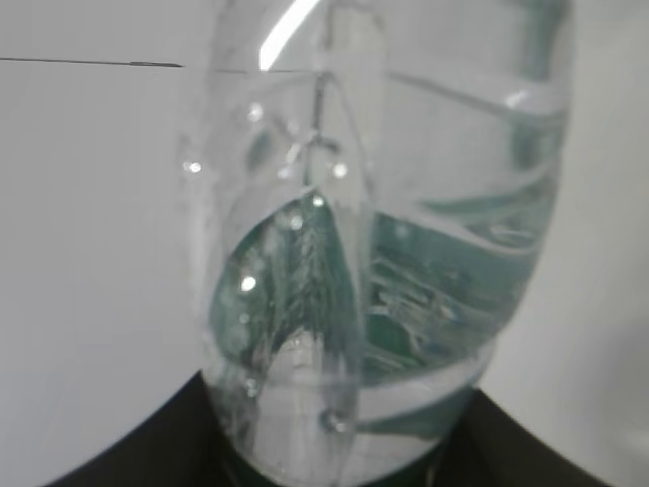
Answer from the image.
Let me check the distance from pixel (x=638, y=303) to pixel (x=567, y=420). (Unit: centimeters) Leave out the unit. 7.2
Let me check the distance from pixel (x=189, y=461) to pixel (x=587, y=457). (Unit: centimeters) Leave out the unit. 20.6
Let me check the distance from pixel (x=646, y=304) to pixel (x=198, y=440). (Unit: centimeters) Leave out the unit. 17.5
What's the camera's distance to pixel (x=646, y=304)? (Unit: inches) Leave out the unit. 7.3
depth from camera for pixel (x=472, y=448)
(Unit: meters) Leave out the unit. 0.076
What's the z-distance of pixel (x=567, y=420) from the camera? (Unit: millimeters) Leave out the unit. 228
